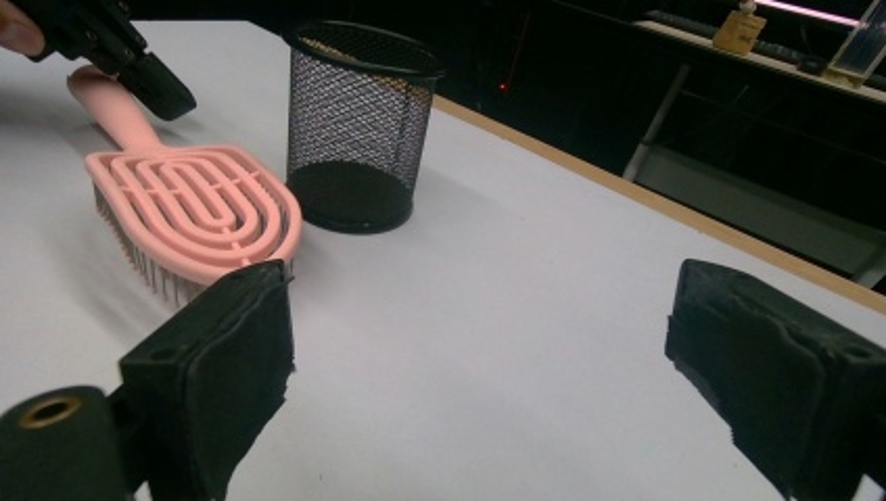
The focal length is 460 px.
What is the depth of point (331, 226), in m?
0.267
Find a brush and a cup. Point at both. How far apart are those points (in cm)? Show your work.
Brush: pixel (193, 205), depth ≈ 20.6 cm
Cup: pixel (360, 126), depth ≈ 23.2 cm
Offset across the image ≈ 8.3 cm
Depth offset = 23.2 - 20.6 = 2.6 cm
Total distance = √(offset across the image² + depth offset²) = √(8.3² + 2.6²) = 8.7 cm
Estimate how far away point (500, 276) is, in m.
0.270
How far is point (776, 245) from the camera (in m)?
1.541
